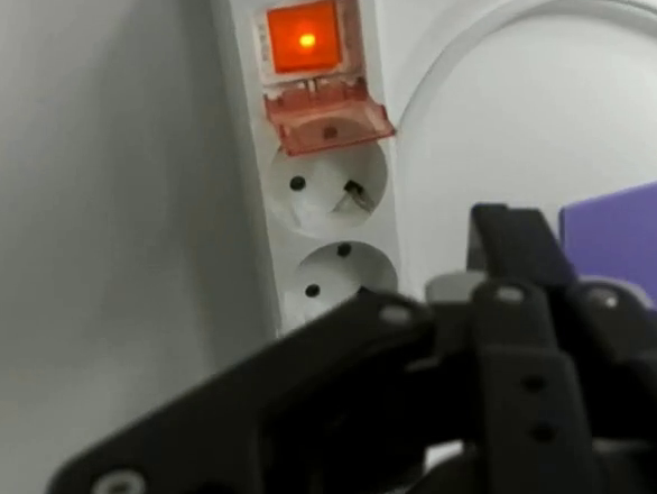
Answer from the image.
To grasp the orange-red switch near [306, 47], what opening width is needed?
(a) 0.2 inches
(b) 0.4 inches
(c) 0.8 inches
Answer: (c) 0.8 inches
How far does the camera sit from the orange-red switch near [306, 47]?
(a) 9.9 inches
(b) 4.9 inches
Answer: (a) 9.9 inches
